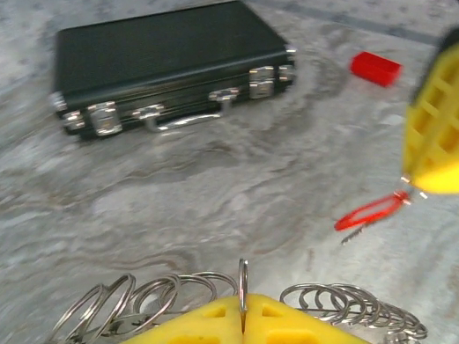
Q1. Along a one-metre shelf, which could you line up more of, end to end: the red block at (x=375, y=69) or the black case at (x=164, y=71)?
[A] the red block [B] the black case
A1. [A] the red block

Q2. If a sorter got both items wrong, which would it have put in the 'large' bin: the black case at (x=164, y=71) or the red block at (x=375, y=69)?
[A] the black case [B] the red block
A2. [B] the red block

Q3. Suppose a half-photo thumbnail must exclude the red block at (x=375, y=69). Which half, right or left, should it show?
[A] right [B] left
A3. [B] left

